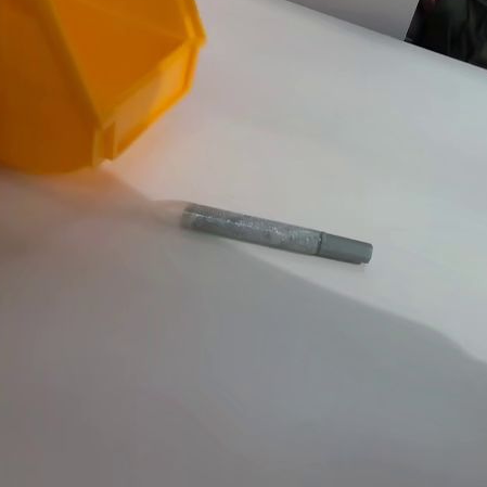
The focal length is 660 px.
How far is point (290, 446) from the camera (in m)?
0.28
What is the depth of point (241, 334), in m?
0.33
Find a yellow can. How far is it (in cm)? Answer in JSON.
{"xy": [72, 65], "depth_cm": 31.0}
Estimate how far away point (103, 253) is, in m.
0.34
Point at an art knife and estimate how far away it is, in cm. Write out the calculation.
Location: (277, 234)
Edge pixels: (181, 214), (371, 255)
Apparent size = sqrt((371 - 181)**2 + (255 - 214)**2) = 194 px
Actual size ~ 11.2 cm
Distance = focal length * actual size / apparent size = 660 * 11.2 / 194 = 38.1 cm
